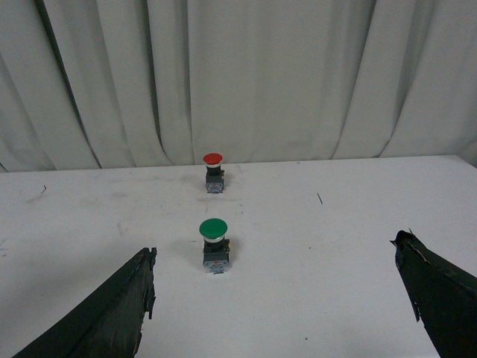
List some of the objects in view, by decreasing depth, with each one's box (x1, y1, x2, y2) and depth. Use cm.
gray curtain: [0, 0, 477, 172], 58.7 cm
red push button: [203, 153, 223, 166], 58.5 cm
green push button: [199, 218, 227, 240], 40.9 cm

